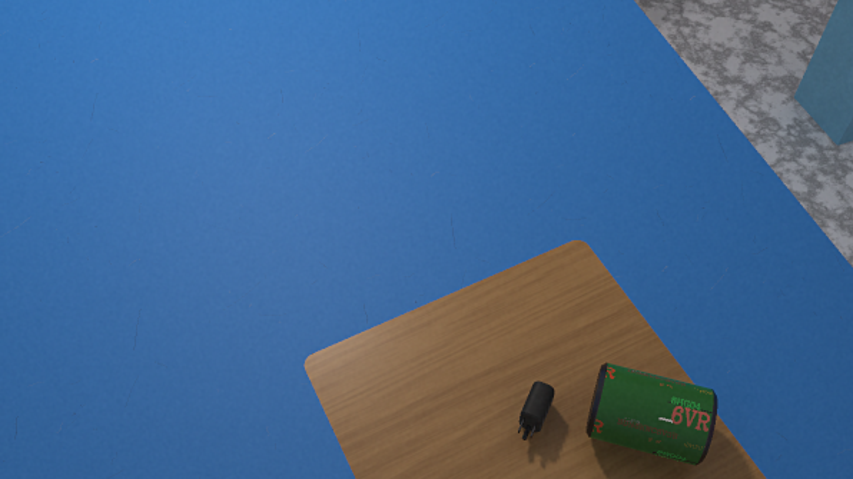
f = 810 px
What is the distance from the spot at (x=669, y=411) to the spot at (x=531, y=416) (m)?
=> 0.129
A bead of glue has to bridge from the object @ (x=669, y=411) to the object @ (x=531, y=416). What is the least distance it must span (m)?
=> 0.038
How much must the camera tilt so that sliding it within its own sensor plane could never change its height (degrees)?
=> 37
